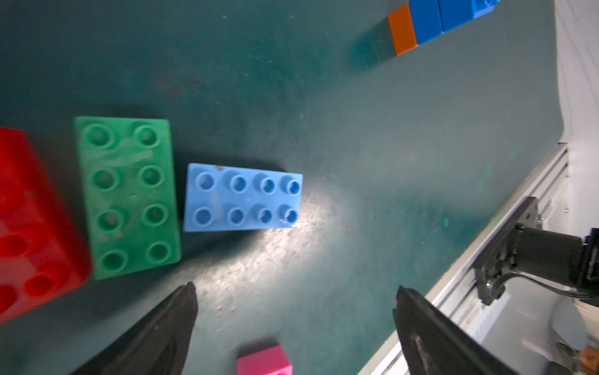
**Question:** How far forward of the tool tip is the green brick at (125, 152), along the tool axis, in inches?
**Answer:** Still 0.8 in.

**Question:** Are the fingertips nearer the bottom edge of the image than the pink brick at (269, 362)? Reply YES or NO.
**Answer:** NO.

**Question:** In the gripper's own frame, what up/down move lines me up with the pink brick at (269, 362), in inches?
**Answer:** The gripper's vertical error to the pink brick at (269, 362), expressed in its own frame, is 2.6 in down.

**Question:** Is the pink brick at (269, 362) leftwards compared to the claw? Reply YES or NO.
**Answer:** YES

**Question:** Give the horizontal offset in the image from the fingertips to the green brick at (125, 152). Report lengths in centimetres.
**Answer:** 7.1 cm left to line up with the green brick at (125, 152).

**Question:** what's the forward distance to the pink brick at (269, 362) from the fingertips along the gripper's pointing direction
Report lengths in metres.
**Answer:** Still 0.008 m.

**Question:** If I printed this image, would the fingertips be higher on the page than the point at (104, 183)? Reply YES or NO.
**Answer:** NO.

